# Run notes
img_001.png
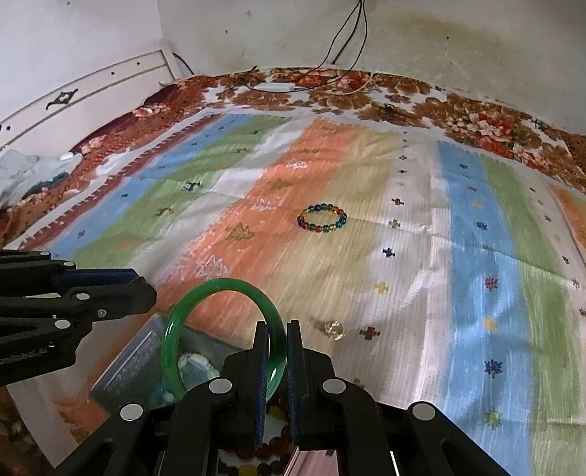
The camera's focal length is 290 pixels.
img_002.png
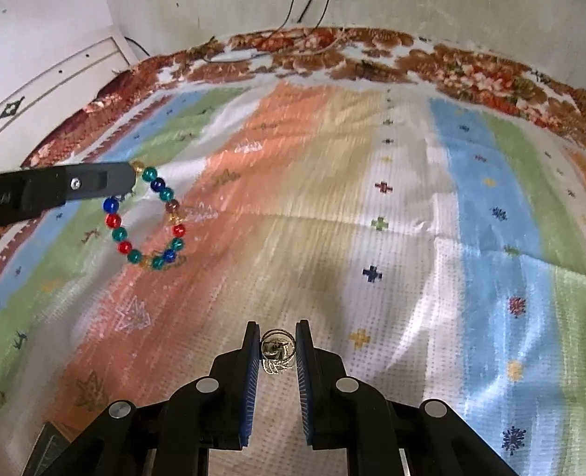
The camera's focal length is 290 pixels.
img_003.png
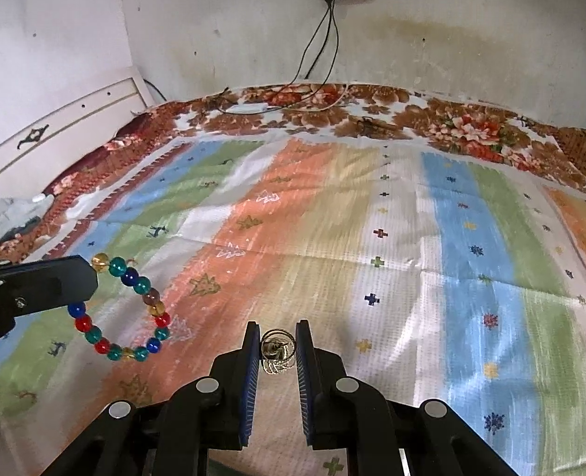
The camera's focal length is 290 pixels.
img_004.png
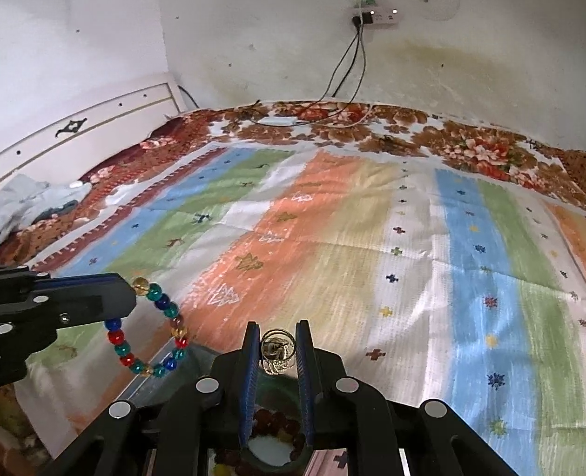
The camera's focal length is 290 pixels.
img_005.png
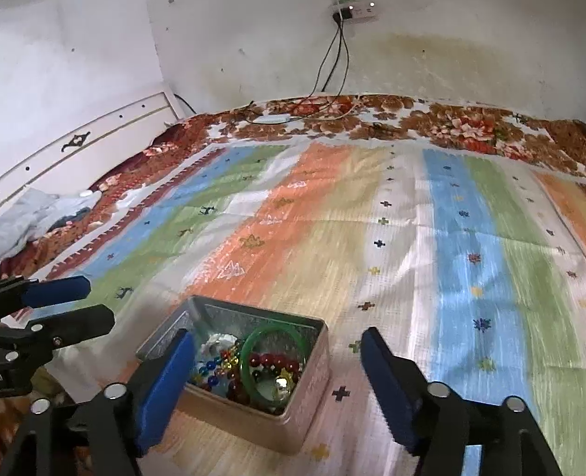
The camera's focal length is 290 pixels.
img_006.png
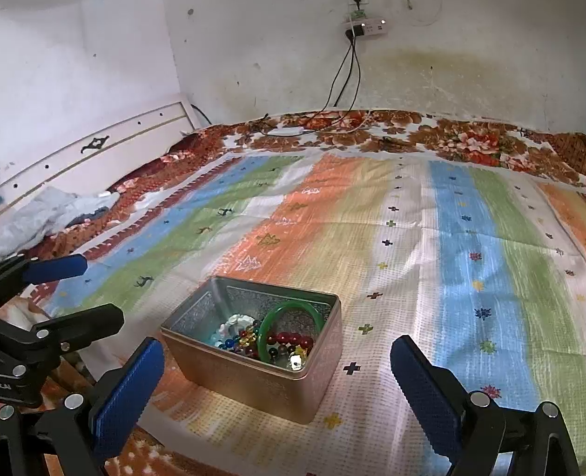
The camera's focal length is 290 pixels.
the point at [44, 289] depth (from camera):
39 cm.
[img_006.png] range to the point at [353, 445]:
17 cm.
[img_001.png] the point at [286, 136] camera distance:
62 cm.
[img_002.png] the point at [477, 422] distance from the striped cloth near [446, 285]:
11 cm.
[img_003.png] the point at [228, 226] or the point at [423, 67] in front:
The point at [228, 226].
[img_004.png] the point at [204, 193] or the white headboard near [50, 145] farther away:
The white headboard near [50, 145].
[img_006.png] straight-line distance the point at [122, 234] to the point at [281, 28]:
106 cm.
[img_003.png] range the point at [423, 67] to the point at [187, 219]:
90 cm.
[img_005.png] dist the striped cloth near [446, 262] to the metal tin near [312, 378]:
26 cm.
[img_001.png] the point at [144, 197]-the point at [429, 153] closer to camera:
The point at [144, 197].
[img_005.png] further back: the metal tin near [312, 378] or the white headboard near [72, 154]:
The white headboard.
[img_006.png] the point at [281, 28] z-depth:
101 cm.
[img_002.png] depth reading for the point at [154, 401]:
17 cm.
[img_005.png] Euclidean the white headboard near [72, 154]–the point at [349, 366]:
115 cm.
